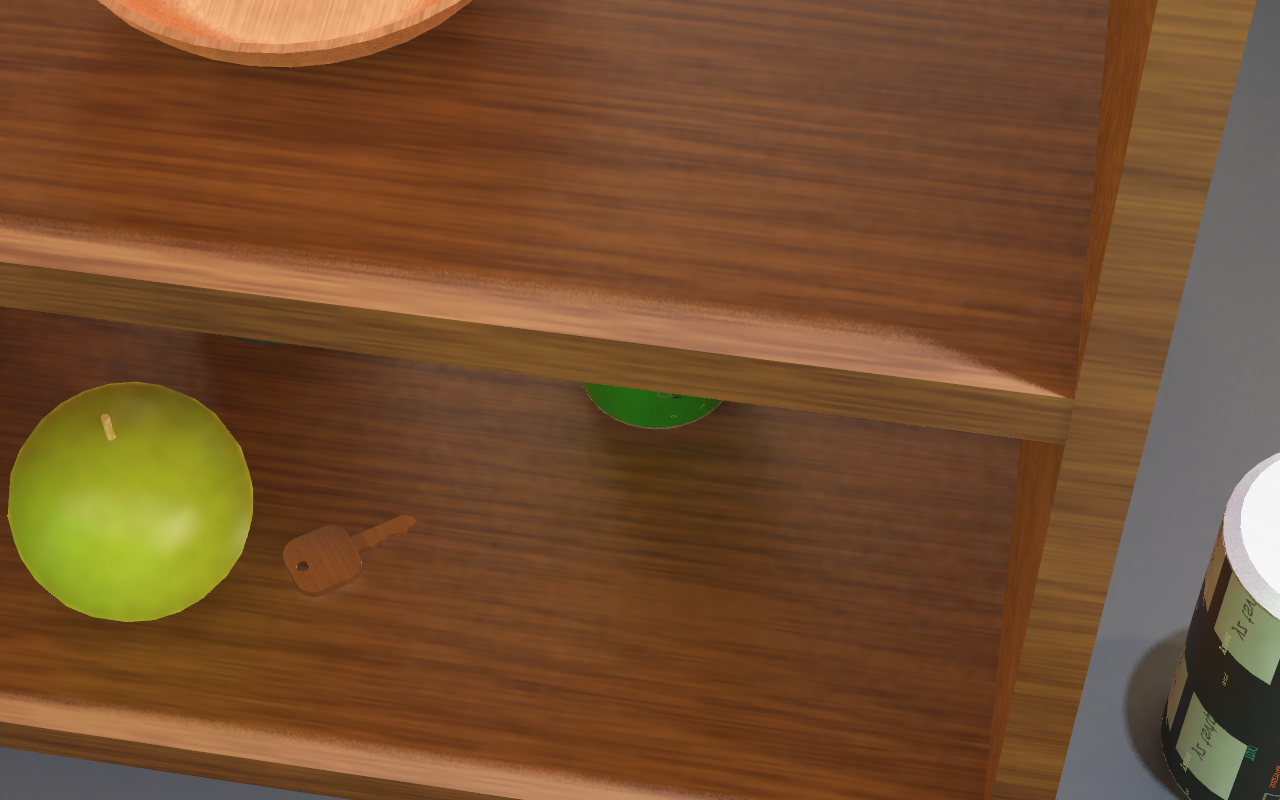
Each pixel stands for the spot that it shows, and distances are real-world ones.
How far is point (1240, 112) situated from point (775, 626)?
11.76 inches

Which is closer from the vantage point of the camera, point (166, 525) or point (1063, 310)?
point (1063, 310)

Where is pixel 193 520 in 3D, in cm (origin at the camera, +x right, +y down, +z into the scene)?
(-13.5, 3.6, 75.9)

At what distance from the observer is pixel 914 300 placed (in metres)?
0.58

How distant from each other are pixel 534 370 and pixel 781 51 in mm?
107

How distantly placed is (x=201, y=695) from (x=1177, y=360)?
354 mm

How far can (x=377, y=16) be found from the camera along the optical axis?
62.8 cm

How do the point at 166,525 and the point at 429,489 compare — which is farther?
the point at 429,489

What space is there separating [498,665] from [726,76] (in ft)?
0.80

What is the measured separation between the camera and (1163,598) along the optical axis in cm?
82.1

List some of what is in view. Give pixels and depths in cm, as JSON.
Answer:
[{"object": "key", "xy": [336, 554], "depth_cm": 81.2}]

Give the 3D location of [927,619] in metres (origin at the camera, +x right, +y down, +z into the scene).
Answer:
(0.091, 0.069, 0.798)

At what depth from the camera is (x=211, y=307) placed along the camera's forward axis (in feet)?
1.93

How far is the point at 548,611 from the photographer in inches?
31.55

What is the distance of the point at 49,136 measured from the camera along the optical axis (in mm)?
611

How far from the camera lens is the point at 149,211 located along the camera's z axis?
0.60 metres

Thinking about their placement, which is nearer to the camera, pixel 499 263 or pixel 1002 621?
pixel 499 263

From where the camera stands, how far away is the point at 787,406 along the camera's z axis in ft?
1.90
